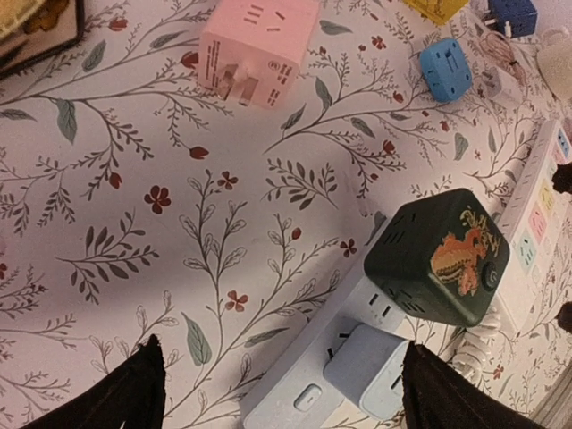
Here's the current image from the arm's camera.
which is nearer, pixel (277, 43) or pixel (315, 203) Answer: pixel (277, 43)
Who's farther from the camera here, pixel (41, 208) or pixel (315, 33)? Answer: pixel (315, 33)
